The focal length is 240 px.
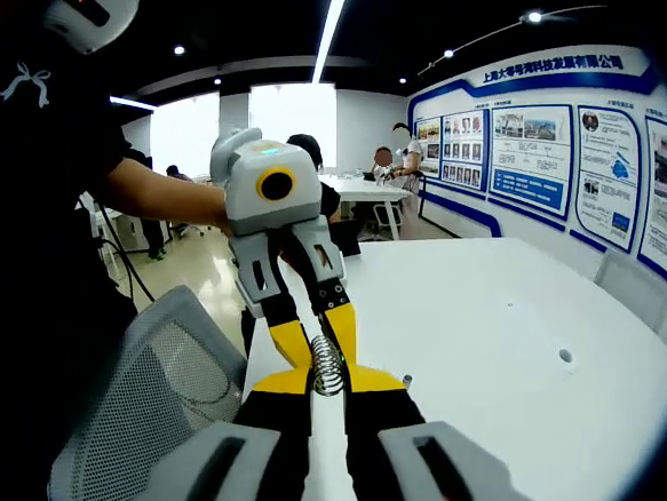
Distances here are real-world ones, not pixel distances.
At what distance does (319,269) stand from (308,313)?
1.074 ft

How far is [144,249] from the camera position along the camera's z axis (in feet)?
9.571

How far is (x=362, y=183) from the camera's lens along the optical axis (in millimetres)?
2890

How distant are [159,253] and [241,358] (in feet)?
11.222

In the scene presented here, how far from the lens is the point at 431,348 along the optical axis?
37.6 centimetres

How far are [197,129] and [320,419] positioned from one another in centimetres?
550.7

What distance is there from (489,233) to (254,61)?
4.419 metres

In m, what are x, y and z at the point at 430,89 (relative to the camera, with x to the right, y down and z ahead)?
(1.709, -2.809, 3.285)

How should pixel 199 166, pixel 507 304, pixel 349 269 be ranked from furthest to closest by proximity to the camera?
pixel 199 166 → pixel 349 269 → pixel 507 304

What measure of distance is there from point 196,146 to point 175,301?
524.4 centimetres

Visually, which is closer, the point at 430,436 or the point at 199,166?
the point at 430,436

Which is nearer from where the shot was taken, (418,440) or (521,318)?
(418,440)

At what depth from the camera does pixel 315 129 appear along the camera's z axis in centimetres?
434.4

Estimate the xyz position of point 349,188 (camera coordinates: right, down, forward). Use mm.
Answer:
(168, -651, 2461)

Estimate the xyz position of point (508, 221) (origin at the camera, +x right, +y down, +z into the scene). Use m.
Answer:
(1.953, -0.331, 2.167)

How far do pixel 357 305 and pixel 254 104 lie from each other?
4.940 meters

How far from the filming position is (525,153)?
1.736 meters

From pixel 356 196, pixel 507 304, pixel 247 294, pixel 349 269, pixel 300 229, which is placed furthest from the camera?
pixel 356 196

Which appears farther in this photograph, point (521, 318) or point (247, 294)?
point (521, 318)

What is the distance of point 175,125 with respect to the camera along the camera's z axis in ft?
12.886

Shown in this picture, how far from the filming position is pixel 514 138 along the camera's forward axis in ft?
6.067

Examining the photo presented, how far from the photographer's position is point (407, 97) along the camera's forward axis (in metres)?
4.189

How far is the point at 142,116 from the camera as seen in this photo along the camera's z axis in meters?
3.668
